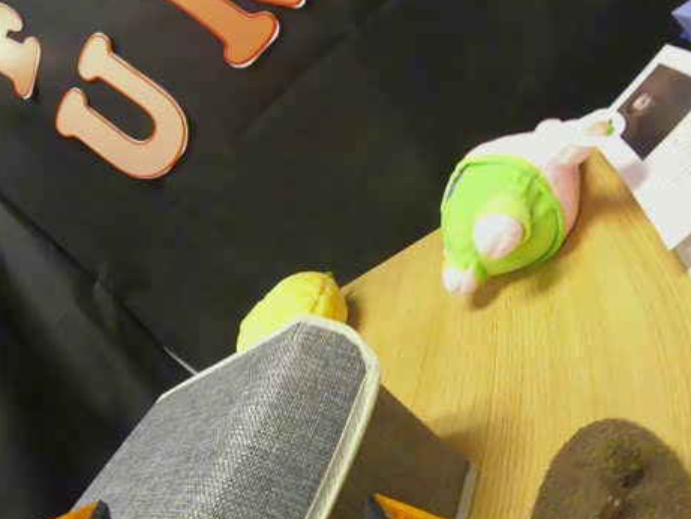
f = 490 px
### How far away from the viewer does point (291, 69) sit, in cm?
Point (291, 69) sits about 70.6 centimetres away.

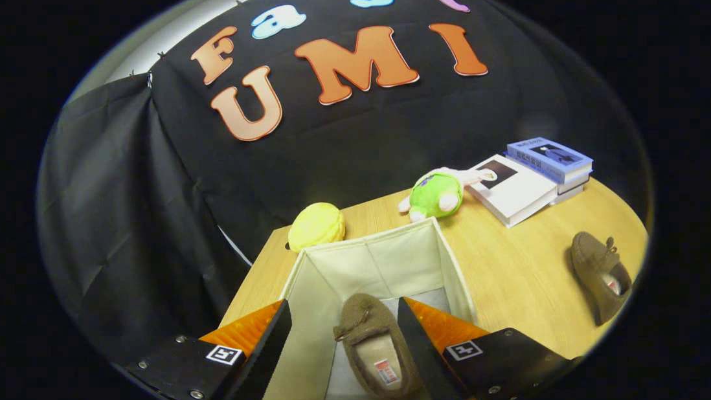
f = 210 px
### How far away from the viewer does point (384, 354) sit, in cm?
Point (384, 354) sits about 22.8 centimetres away.

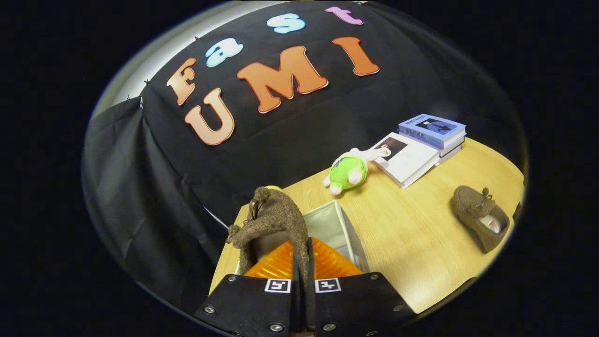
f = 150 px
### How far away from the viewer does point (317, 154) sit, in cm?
Point (317, 154) sits about 76.4 centimetres away.

